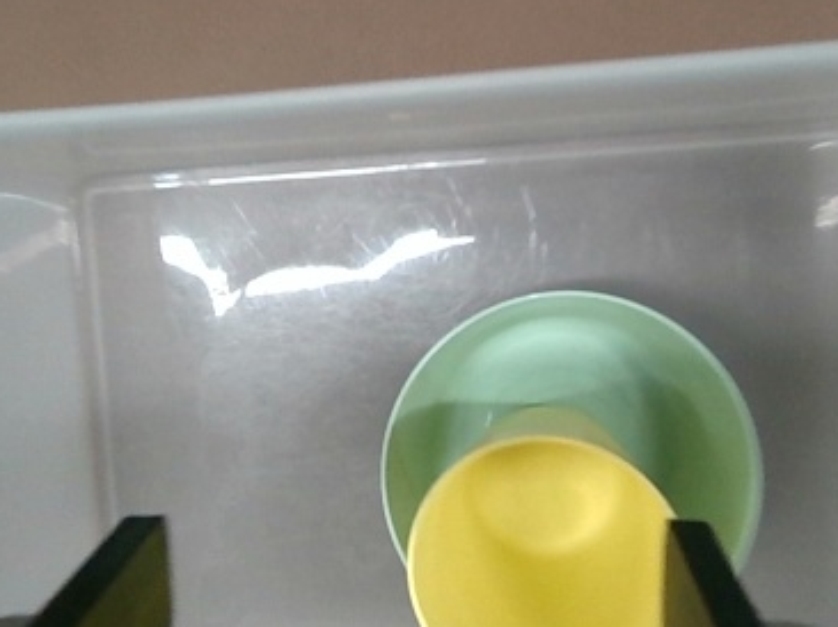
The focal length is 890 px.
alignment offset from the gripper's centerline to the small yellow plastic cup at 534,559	3 cm right, 6 cm down
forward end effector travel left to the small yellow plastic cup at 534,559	13 cm
